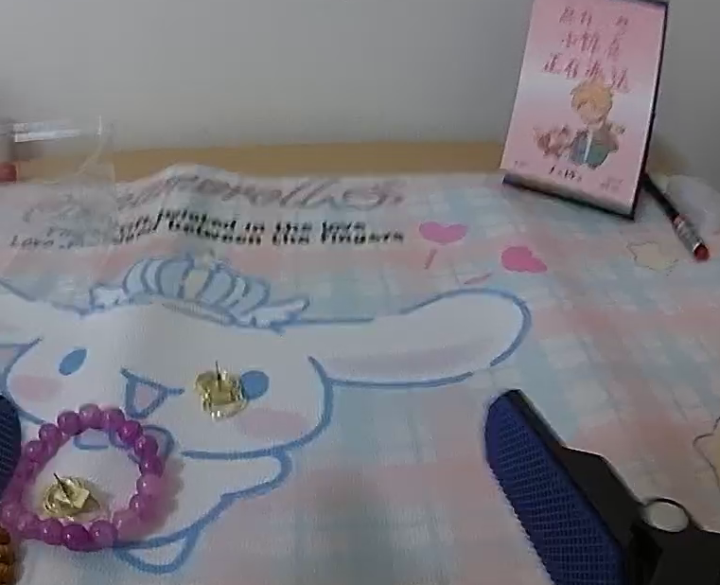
The spot at pixel (502,303): more than 76 centimeters from the lens or not? True or false?
Answer: false
I want to know how far the red pencil at (682,230) is from the camera. I need it in centimeters.
Answer: 37.0 centimeters
Seen from the camera, which is farther off, the pastel plaid cartoon mat at (446,491) or the pink framed card at (588,93)?
Answer: the pink framed card
The spot at pixel (333,568) vs the spot at pixel (570,13), which is nearer the lens?
Answer: the spot at pixel (333,568)
The spot at pixel (48,75) is how far from the camera, in centimeters?
Answer: 45.0 centimeters
Check which of the spot at pixel (420,361) and the spot at pixel (524,221) is farther from the camera.
Answer: the spot at pixel (524,221)
Distance of the spot at pixel (570,13) relative to the red pencil at (682,230), in centimeters?
Answer: 17.2 centimeters
